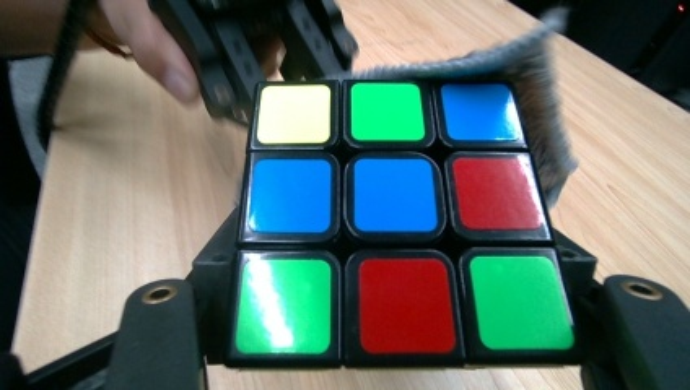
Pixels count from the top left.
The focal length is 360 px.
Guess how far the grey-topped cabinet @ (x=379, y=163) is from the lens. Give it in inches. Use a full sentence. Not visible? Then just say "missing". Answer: missing
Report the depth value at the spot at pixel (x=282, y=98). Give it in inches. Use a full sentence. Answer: The distance from the camera to the spot at pixel (x=282, y=98) is 3.3 in.
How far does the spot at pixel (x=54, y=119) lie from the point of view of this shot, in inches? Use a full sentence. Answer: The depth at the spot at pixel (x=54, y=119) is 11.5 in.
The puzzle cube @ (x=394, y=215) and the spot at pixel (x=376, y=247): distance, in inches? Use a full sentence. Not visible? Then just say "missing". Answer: The actual distance between the puzzle cube @ (x=394, y=215) and the spot at pixel (x=376, y=247) is close to 0.3 in.
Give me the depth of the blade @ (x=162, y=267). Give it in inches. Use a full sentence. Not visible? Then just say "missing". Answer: missing
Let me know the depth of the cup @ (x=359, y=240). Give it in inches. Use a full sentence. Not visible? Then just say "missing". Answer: missing
